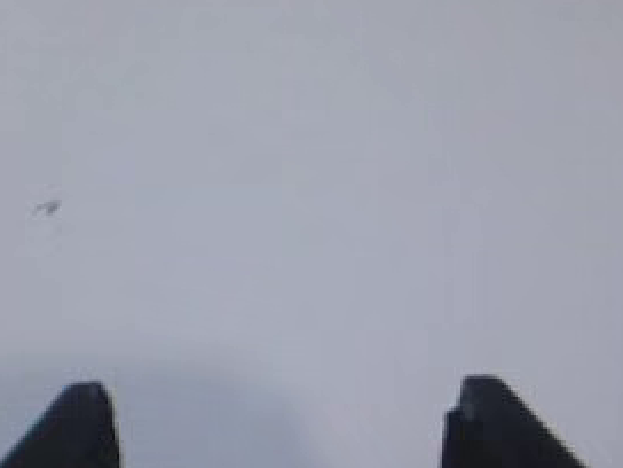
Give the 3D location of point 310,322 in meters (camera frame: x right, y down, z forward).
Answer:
(0.000, 0.027, 0.341)

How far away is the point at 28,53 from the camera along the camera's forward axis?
1.246 ft

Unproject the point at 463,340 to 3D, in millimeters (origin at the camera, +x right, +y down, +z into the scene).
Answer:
(46, 32, 341)

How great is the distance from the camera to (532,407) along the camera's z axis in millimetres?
333

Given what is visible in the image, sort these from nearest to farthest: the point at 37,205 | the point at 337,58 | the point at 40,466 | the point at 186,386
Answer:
the point at 40,466, the point at 186,386, the point at 37,205, the point at 337,58

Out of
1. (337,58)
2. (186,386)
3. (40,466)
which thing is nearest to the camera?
(40,466)

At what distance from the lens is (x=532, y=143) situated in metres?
0.373

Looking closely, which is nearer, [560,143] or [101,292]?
[101,292]

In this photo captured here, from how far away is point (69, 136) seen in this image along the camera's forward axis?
0.366 m

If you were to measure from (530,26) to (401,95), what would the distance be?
0.055 metres

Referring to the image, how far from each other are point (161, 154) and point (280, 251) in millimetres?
52

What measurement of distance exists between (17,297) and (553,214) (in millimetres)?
170

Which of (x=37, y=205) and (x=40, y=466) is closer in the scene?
(x=40, y=466)

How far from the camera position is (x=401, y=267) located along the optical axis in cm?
35.0

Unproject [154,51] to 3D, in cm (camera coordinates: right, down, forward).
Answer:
(-5.4, -6.3, 38.2)

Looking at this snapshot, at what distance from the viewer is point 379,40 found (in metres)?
0.388

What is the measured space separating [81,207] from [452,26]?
143mm

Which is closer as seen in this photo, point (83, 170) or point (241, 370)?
point (241, 370)

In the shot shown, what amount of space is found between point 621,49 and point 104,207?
186 millimetres

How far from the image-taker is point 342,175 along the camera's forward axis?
0.364m

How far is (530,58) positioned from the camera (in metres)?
0.388

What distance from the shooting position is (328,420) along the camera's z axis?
329 millimetres

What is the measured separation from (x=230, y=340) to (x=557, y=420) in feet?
0.322
